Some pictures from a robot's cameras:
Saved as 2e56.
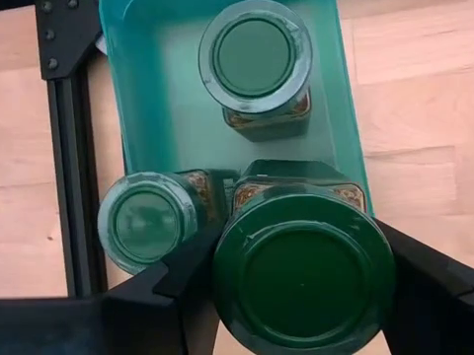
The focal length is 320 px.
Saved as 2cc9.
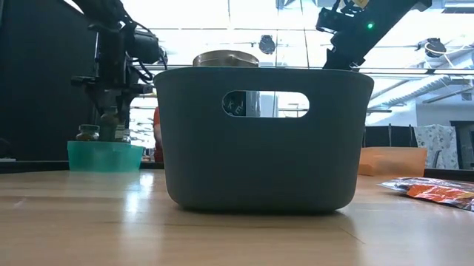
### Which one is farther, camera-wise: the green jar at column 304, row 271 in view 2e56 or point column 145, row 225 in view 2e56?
Point column 145, row 225 in view 2e56.

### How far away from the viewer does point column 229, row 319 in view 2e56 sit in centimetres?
7.9 cm.

